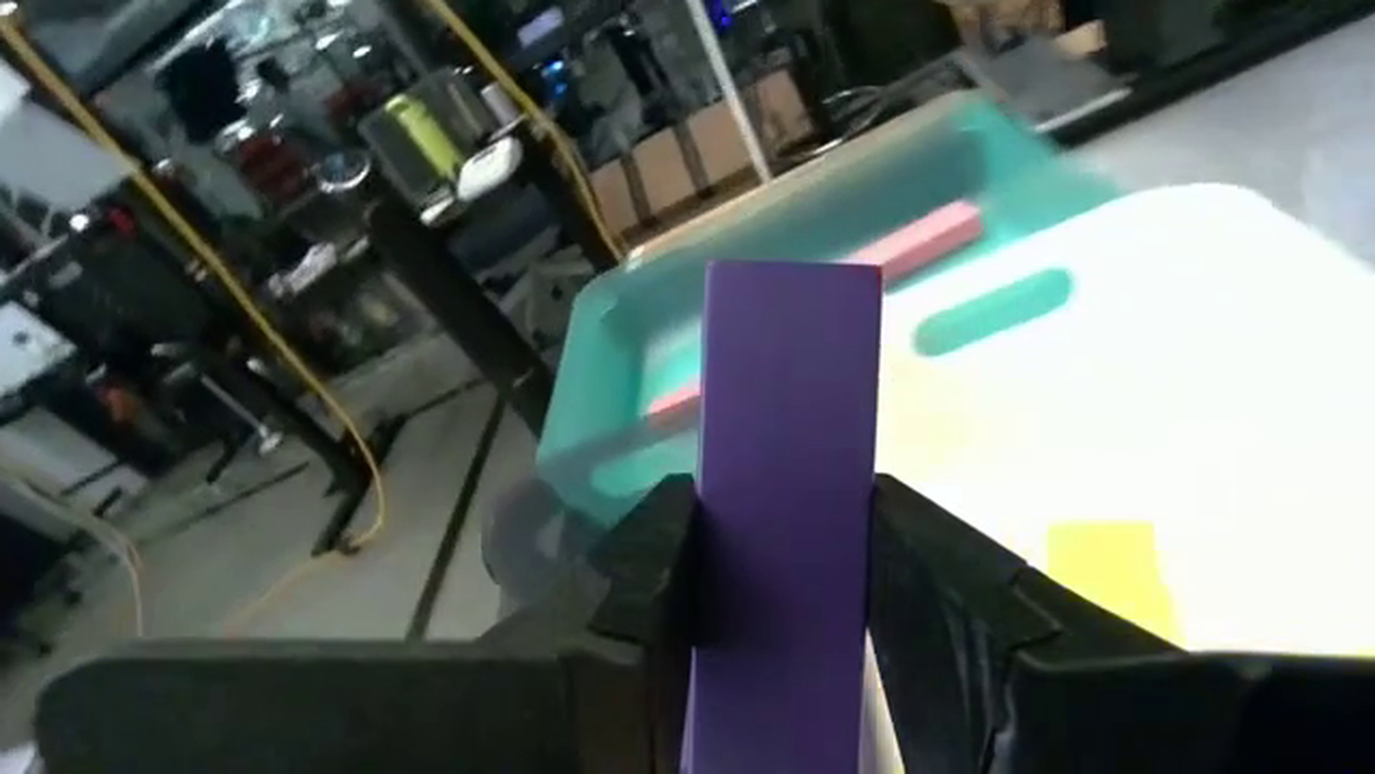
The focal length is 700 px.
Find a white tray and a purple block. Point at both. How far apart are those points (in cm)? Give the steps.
White tray: pixel (1204, 347), depth ≈ 23.9 cm
Purple block: pixel (789, 506), depth ≈ 9.5 cm
Difference across the image ≈ 16.7 cm
Depth difference = 23.9 - 9.5 = 14.4 cm
Distance = √(difference across the image² + depth difference²) = √(16.7² + 14.4²) = 22.1 cm
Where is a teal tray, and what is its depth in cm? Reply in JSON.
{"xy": [647, 347], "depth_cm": 46.4}
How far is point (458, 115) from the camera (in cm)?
185.2
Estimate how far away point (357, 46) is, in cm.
315.1
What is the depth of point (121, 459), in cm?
347.8
